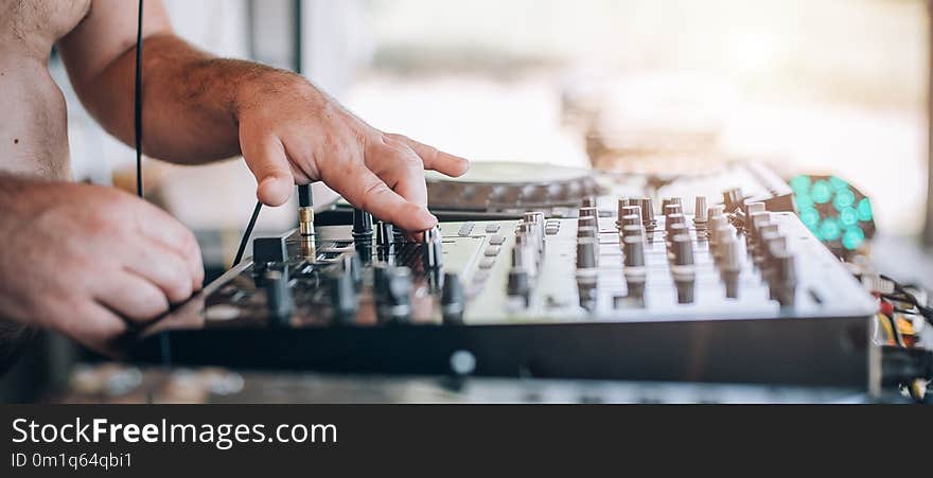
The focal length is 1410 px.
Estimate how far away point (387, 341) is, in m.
0.717
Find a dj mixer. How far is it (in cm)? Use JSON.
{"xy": [545, 300], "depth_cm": 74.7}
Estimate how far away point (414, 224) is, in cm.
90.5
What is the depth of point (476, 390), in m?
0.722
